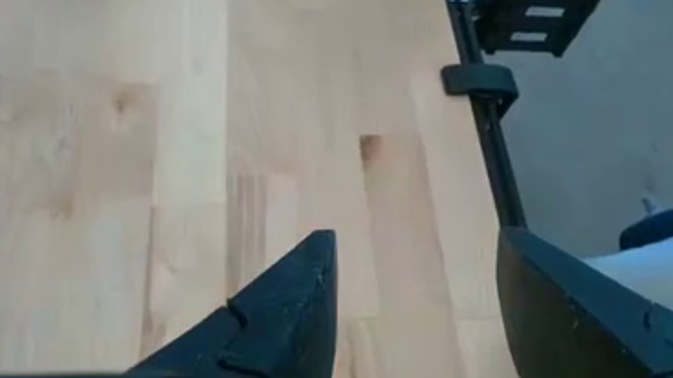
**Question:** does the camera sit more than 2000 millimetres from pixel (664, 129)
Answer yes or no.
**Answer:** No.

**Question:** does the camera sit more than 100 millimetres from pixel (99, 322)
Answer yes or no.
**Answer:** Yes.

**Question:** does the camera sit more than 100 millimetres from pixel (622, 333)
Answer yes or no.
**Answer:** No.

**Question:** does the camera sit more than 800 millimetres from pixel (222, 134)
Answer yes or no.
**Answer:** No.

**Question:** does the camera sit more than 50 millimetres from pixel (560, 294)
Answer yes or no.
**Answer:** Yes.

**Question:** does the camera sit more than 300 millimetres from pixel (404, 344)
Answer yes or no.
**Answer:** Yes.

